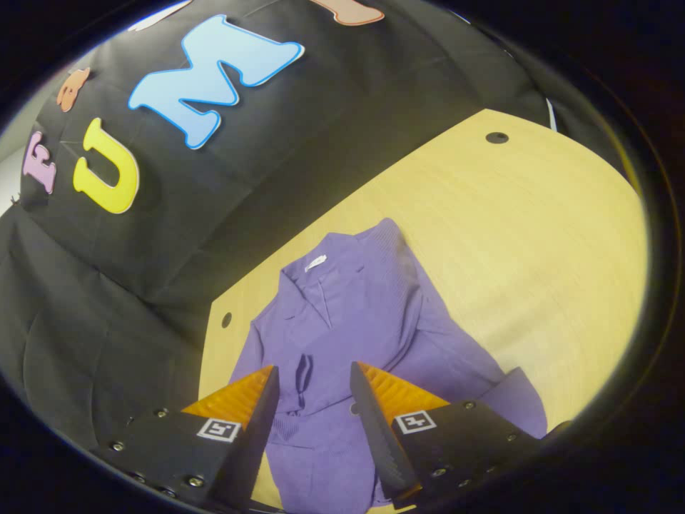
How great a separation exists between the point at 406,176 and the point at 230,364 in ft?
2.085

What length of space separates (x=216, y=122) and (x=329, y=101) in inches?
9.65

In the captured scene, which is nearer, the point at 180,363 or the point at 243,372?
the point at 243,372

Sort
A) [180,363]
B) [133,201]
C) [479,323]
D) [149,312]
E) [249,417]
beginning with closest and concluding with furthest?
[249,417] < [479,323] < [133,201] < [149,312] < [180,363]

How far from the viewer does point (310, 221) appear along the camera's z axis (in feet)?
1.959

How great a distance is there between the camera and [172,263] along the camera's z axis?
60.2 centimetres

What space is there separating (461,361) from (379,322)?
0.351 ft

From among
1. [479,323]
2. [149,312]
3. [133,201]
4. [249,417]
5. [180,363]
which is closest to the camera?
[249,417]

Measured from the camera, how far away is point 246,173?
1.515 ft

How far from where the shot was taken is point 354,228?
0.474 metres

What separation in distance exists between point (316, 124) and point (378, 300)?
0.418 m

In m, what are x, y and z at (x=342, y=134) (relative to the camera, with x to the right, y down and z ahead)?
(0.010, -0.307, 0.443)

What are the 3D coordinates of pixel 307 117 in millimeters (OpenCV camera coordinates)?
(-61, -336, 398)

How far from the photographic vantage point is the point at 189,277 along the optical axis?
0.659 metres

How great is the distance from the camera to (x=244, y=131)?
1.275 feet

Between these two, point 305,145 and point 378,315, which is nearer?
point 378,315

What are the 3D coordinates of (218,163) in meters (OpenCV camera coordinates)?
(-0.272, -0.248, 0.426)

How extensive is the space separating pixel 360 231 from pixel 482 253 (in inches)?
9.83

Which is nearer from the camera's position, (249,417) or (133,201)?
(249,417)

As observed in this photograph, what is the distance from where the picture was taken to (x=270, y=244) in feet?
2.047

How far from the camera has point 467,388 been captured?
16.5 centimetres

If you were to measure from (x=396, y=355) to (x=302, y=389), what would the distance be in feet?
0.563

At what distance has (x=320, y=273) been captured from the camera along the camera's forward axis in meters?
0.447
